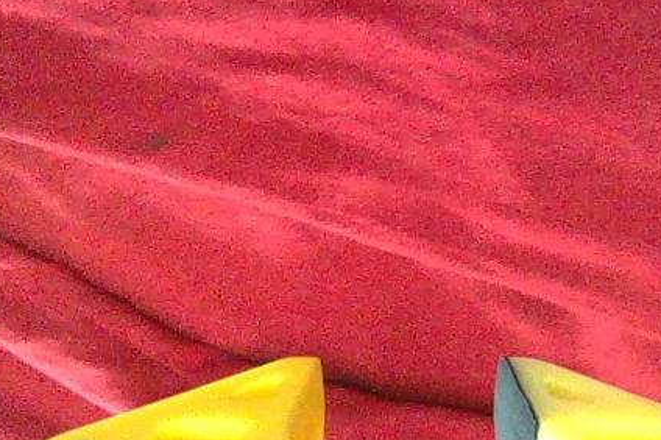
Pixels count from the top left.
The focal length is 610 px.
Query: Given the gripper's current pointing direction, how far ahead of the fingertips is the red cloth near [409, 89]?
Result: 8 centimetres or so.
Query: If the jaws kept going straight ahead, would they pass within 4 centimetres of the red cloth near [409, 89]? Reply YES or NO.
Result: YES.
